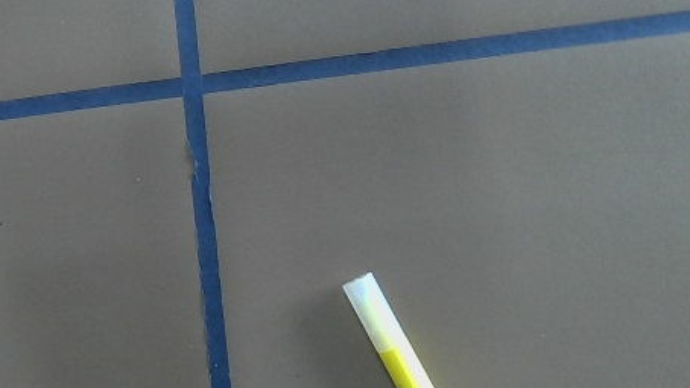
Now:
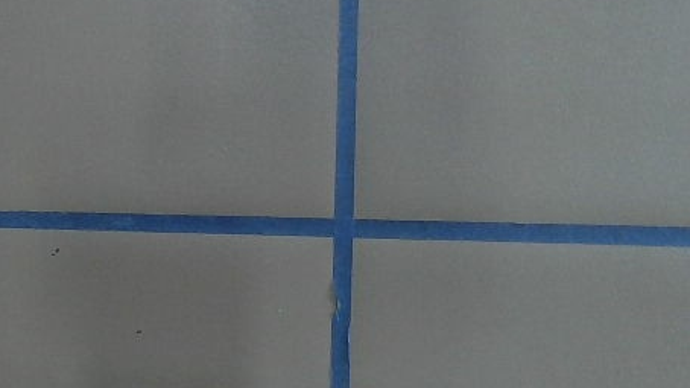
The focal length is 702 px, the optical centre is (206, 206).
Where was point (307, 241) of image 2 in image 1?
[157, 104]
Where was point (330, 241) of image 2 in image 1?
[180, 101]
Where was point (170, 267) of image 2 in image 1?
[23, 152]
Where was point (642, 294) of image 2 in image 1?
[500, 106]
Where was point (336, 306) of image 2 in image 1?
[194, 166]
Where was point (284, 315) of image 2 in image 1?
[143, 184]
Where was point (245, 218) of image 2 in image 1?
[91, 90]
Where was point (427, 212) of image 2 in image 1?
[274, 55]
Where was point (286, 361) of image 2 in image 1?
[150, 230]
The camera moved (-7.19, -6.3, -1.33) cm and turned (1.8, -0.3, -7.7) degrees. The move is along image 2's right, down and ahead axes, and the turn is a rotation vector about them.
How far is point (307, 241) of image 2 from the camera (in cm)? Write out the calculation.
In image 1: (157, 104)
Lens distortion: small
Corrected for the turn = (157, 104) rotated by (-1.8, 0.3, 7.7) degrees = (173, 121)
Shift in x = 173 − 307 = -134 px
Pixels from centre = 173 − 206 = -33 px
Depth = (focal length × move right − pixels from centre × move ahead) / shift = (702 × (-7.19) − (-33) × (-1.33)) / (-134) = (-5047.38 − 43.89) / (-134) = -5091.27 / (-134) = 38.0 cm
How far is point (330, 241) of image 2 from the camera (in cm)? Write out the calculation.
In image 1: (180, 101)
Lens distortion: small
Corrected for the turn = (180, 101) rotated by (-1.8, 0.3, 7.7) degrees = (197, 121)
Shift in x = 197 − 330 = -133 px
Pixels from centre = 197 − 206 = -9 px
Depth = (focal length × move right − pixels from centre × move ahead) / shift = (702 × (-7.19) − (-9) × (-1.33)) / (-133) = (-5047.38 − 11.97) / (-133) = -5059.35 / (-133) = 38.0 cm
